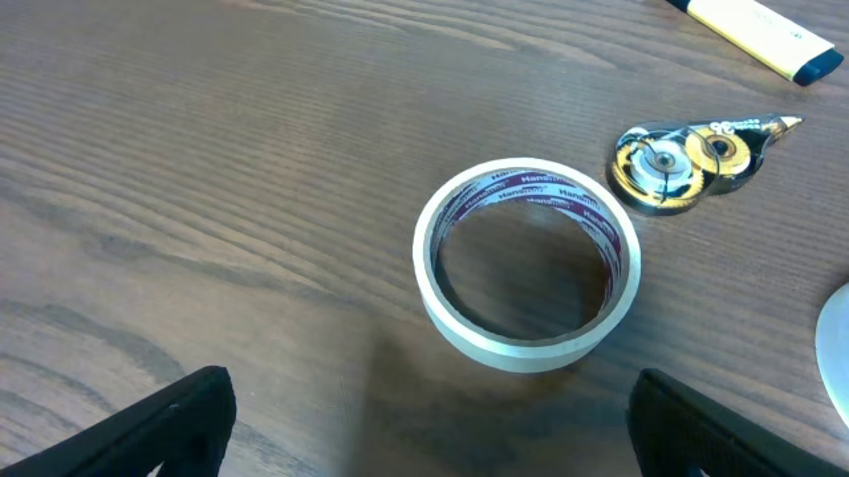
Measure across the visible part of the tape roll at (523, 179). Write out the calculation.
Physical size ≈ 8.9 cm
Opposite edges: (446, 184), (601, 338)
Size in the image = √((601 − 446)² + (338 − 184)²) = 218 px
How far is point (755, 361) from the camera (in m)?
0.17
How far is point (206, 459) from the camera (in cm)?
8.5
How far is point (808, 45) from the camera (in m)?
0.23
